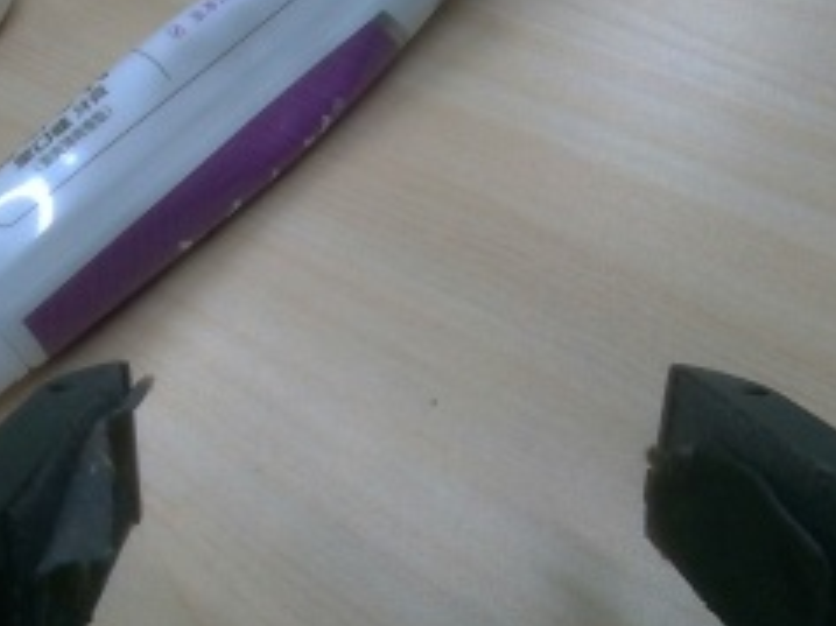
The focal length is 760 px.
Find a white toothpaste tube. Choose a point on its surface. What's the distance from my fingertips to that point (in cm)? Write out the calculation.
Where the fingertips would meet: at (384, 400), depth ≈ 11.2 cm
White toothpaste tube: at (204, 113), depth ≈ 14.9 cm
Ahead = object depth − fingertip depth = 14.9 − 11.2 = 3.7 cm
Right of the fingertips ≈ -3.2 cm
Down from the fingertips ≈ -5.4 cm
Distance = √(ahead² + right² + down²) = √(3.7² + (-3.2)² + (-5.4)²) = 7.3 cm
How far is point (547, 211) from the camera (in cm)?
16.3
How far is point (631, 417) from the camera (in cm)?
13.8
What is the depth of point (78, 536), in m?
0.078
